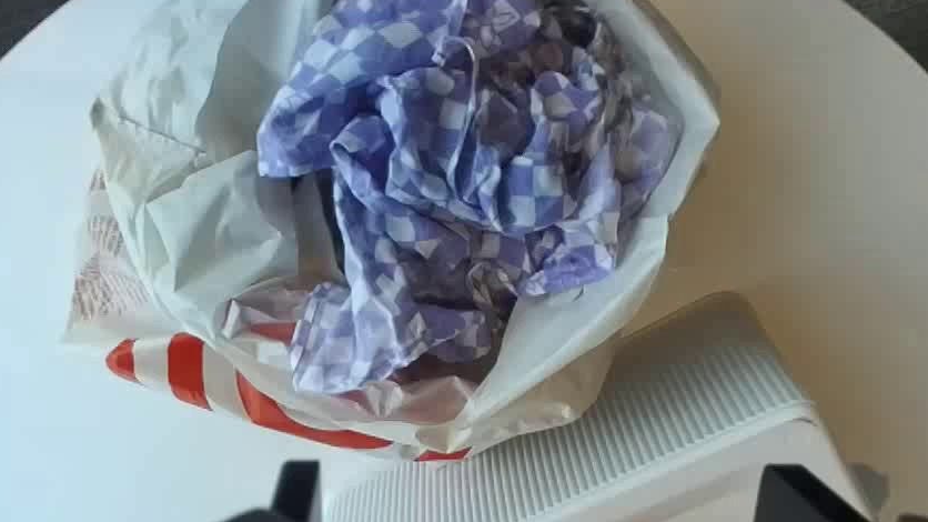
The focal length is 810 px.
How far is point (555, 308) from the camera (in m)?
0.44
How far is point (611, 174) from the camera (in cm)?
41.0
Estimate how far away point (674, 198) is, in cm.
41.6
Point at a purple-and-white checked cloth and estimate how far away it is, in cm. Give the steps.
Pixel: (465, 102)
Opposite edges: (333, 185), (672, 131)
Apparent size = √((672 − 333)² + (185 − 131)²) = 343 px
True size ≈ 17.8 cm
Distance = focal length × true size ÷ apparent size = 810 × 17.8 ÷ 343 = 42.0 cm
